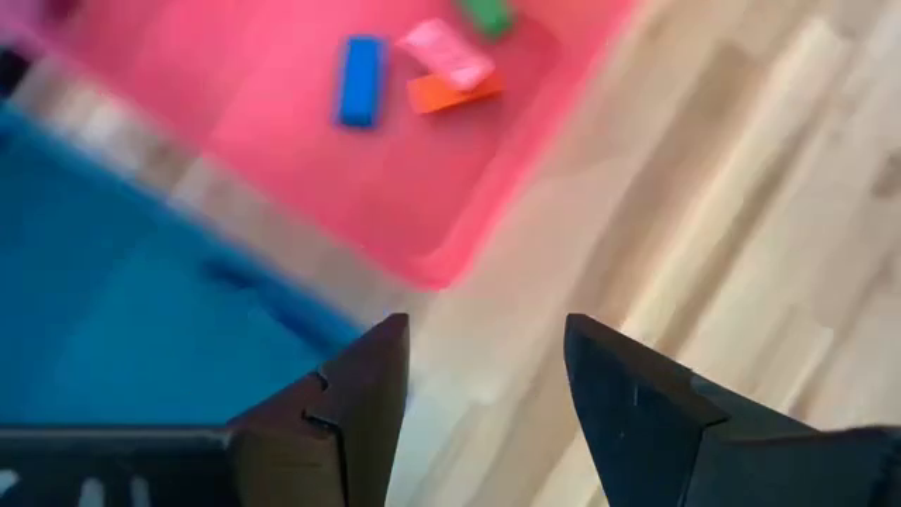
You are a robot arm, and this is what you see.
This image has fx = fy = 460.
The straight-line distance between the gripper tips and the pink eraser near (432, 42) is 0.203 metres.
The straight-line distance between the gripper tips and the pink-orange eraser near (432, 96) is 0.187 metres.
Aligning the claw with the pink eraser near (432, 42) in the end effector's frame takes 0.022 metres left and 0.082 metres up.
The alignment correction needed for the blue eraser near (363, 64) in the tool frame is 0.061 metres left and 0.070 metres up.
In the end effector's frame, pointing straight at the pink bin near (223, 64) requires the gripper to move up.
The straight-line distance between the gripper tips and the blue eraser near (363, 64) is 0.201 metres.
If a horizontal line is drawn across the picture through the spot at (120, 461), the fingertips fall above it.
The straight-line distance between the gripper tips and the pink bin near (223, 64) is 0.238 metres.
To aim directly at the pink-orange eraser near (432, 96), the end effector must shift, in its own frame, up.
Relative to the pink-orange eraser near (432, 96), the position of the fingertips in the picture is lower.
